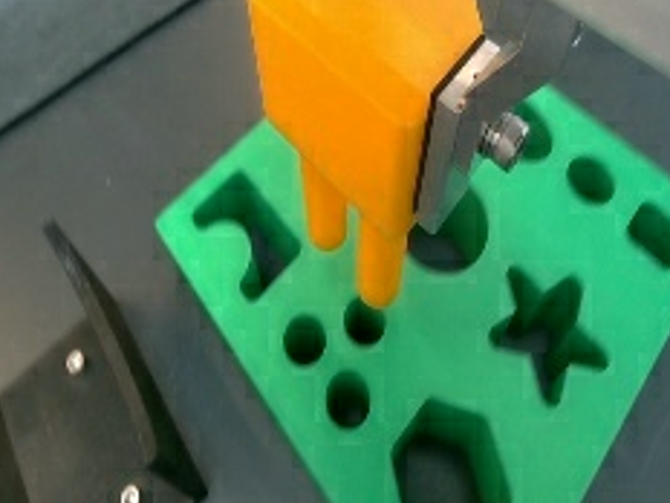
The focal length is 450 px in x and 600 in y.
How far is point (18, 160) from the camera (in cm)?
36.2
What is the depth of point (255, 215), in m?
0.304
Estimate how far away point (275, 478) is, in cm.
25.3
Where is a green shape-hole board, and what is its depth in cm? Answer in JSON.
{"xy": [469, 354], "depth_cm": 22.5}
